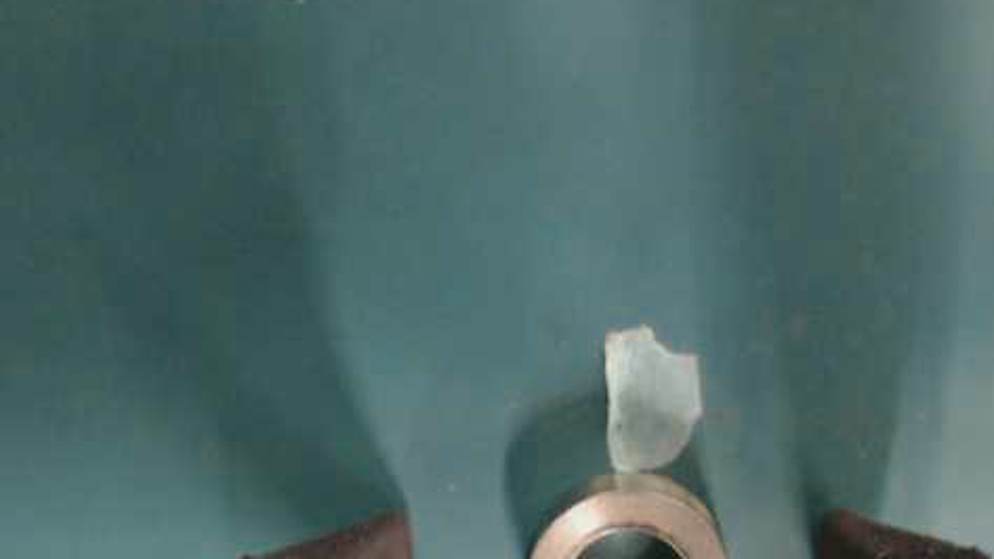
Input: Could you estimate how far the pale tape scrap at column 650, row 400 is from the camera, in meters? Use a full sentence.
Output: From the viewpoint of this photo, the pale tape scrap at column 650, row 400 is 0.147 m away.
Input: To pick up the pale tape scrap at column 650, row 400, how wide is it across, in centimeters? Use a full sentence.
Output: Edge to edge, the pale tape scrap at column 650, row 400 spans 1.0 cm.
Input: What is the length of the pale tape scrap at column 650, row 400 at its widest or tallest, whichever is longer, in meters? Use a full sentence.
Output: The longest side of the pale tape scrap at column 650, row 400 is approximately 0.015 m.
